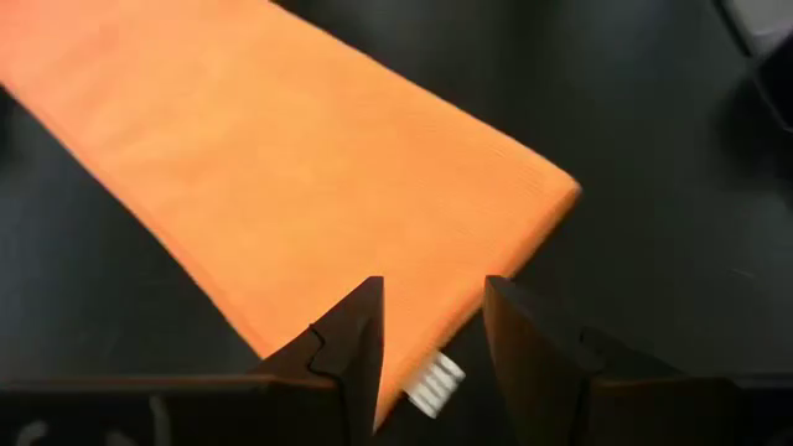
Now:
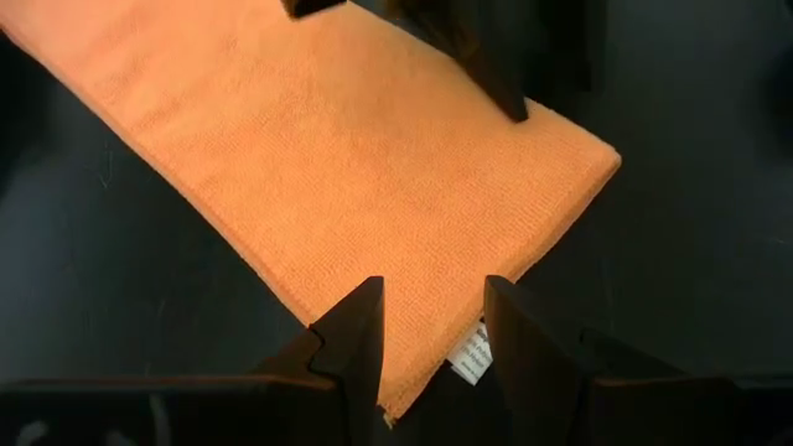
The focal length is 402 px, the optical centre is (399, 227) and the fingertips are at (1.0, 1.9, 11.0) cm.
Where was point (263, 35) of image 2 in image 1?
[236, 59]
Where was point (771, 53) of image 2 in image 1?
[719, 91]
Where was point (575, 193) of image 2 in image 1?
[539, 215]
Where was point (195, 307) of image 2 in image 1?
[147, 336]
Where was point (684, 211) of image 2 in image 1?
[642, 242]
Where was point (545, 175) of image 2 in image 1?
[509, 196]
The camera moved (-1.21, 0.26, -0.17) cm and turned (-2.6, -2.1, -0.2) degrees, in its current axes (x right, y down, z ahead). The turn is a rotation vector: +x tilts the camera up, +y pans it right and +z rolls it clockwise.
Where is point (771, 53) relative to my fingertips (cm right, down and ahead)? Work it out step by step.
Same point in image 1: (719, 91)
Lens distortion: small
With the camera's turn undone = (719, 91) rotated by (2.6, 2.1, 0.2) degrees = (750, 67)
Disparity in x = 750 − 771 = -21 px
Pixels from centre = 750 − 399 = 351 px
Depth = (focal length × move right − pixels from centre × move ahead) ÷ disparity = (402 × (-1.21) − 351 × (-0.17)) ÷ (-21) = (-486.42 − (-59.67)) ÷ (-21) = -426.75 ÷ (-21) = 20.3 cm
Right of the camera ≈ 19.0 cm
Down from the camera ≈ -8.9 cm
Offset = (right, down, depth) − fingertips = (19.0, -8.9, 20.3) − (1.0, 1.9, 11.0) = (18.0, -10.8, 9.3) cm
If I closed now, would that point be between the fingertips? no
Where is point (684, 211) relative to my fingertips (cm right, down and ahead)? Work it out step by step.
Same point in image 1: (642, 242)
Lens distortion: small, but the parallax is too slight for a reliable depth
Estimated depth ≈ 18.4 cm
Right of the camera ≈ 13.2 cm
Down from the camera ≈ -0.7 cm
Offset = (right, down, depth) − fingertips = (13.2, -0.7, 18.4) − (1.0, 1.9, 11.0) = (12.2, -2.6, 7.4) cm
If I closed now, would that point be between the fingertips? no
